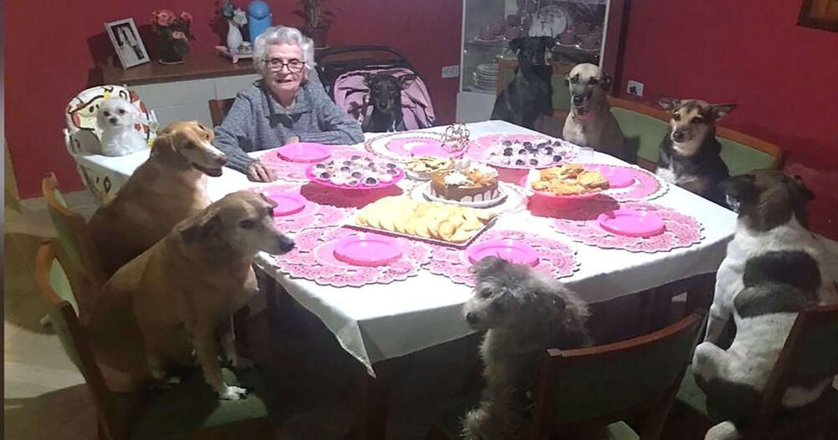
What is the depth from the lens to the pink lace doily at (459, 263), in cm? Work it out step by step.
Opposite edges: (423, 265), (576, 253)
Real span across the view ~ 33.8 cm
Apparent span = sqrt((576 - 423)**2 + (265 - 253)**2) = 153 px
Focal length ~ 740 px
Depth = focal length * real span / apparent span = 740 * 33.8 / 153 = 163.5 cm
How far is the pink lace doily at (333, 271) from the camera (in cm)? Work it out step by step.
Opposite edges: (274, 258), (411, 277)
Real span across the view ~ 29.8 cm
Apparent span = sqrt((411 - 274)**2 + (277 - 258)**2) = 138 px
Depth = focal length * real span / apparent span = 740 * 29.8 / 138 = 159.8 cm
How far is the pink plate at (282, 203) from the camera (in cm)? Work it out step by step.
Opposite edges: (264, 193), (305, 205)
Real span across the view ~ 11.2 cm
Apparent span = sqrt((305 - 264)**2 + (205 - 193)**2) = 43 px
Depth = focal length * real span / apparent span = 740 * 11.2 / 43 = 192.7 cm
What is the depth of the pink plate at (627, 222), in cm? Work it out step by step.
Opposite edges: (597, 218), (665, 228)
Real span across the view ~ 16.8 cm
Apparent span = sqrt((665 - 597)**2 + (228 - 218)**2) = 69 px
Depth = focal length * real span / apparent span = 740 * 16.8 / 69 = 180.2 cm
